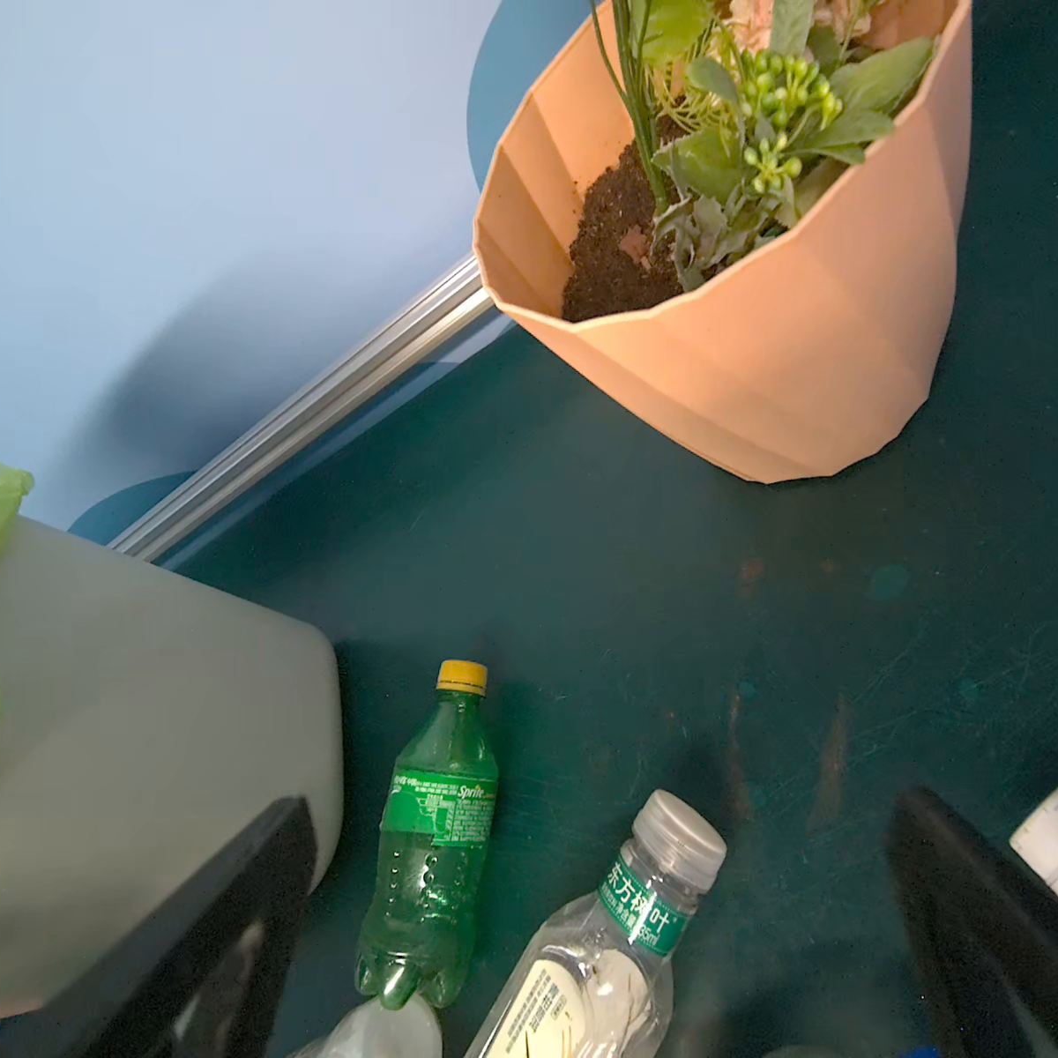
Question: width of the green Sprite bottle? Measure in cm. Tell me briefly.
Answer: Probably around 5.9cm.

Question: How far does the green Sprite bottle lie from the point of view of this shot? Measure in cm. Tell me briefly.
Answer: Depth: 32.3cm.

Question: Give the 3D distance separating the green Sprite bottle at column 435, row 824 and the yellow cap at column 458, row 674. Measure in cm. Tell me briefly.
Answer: Best guess: 7.8cm.

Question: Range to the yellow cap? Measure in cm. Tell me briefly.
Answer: The depth is 36.7cm.

